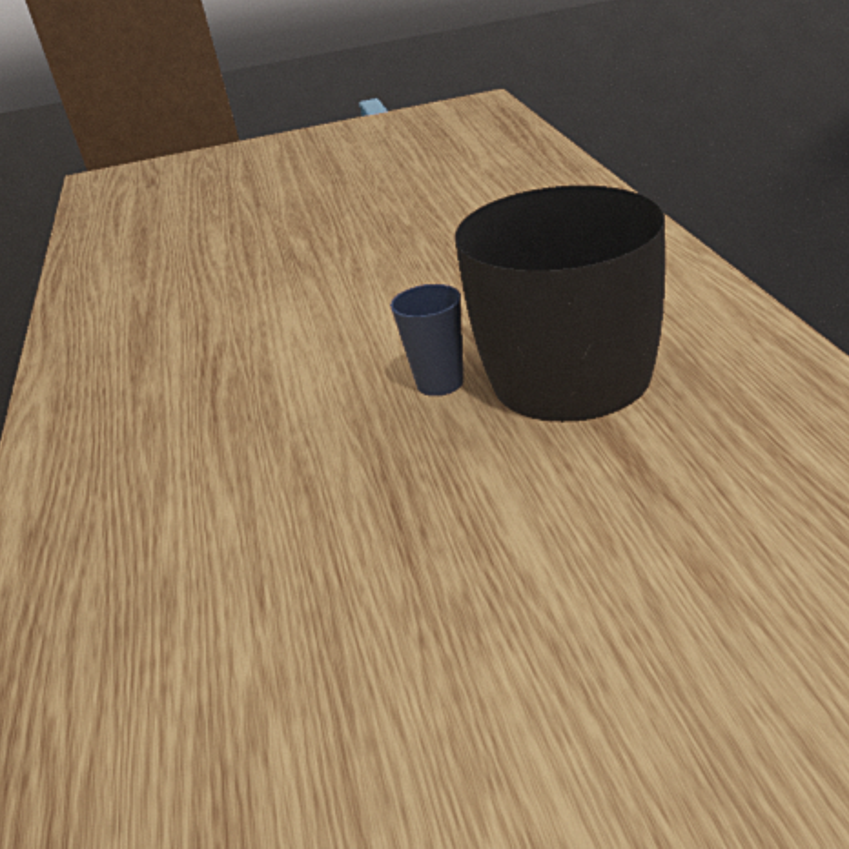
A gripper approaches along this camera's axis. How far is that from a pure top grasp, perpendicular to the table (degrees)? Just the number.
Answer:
57
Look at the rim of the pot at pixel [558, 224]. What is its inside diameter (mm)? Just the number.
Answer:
194
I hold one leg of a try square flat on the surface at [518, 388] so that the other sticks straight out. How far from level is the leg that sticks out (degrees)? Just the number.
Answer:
11
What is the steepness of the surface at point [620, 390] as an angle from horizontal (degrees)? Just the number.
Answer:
78
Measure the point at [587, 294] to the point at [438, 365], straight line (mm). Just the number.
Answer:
200
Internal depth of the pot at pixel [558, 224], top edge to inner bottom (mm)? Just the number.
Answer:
164
